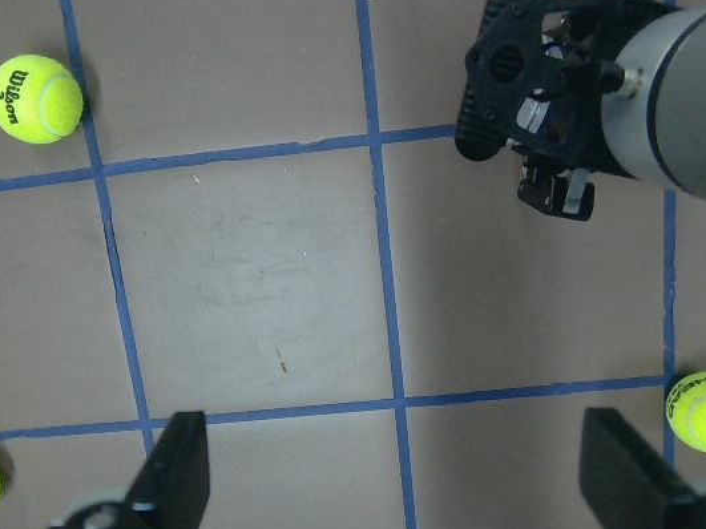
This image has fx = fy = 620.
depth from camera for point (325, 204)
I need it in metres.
0.527
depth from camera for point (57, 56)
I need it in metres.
0.509
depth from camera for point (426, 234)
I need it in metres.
0.530
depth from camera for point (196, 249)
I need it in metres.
0.540
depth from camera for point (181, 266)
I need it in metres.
0.543
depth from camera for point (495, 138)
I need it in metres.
0.295
